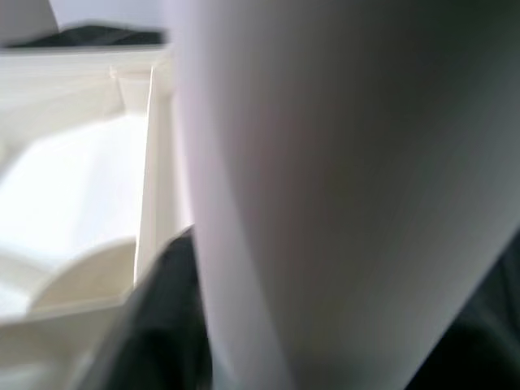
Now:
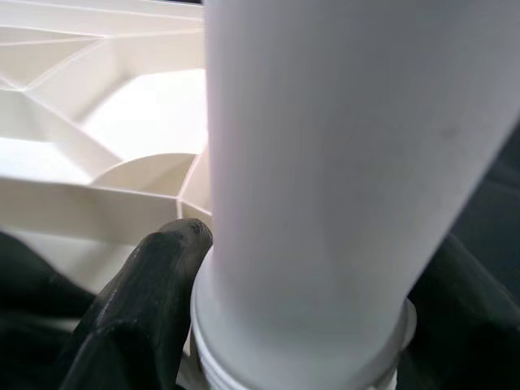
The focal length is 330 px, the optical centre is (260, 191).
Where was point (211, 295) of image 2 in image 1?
out of view
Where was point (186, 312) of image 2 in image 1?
out of view
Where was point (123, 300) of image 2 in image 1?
on the gripper
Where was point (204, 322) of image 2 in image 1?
out of view
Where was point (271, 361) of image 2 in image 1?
out of view
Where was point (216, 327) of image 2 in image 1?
out of view
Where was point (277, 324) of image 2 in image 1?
out of view
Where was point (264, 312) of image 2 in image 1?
out of view
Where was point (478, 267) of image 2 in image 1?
on the gripper
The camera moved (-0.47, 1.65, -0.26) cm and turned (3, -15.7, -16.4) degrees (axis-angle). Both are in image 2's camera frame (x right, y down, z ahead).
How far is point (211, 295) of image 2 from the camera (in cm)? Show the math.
In image 1: out of view, so can't triangulate
Depth by eye ≈ 6.1 cm
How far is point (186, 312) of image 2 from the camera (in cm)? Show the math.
In image 1: out of view, so can't triangulate
Depth by eye ≈ 6.4 cm
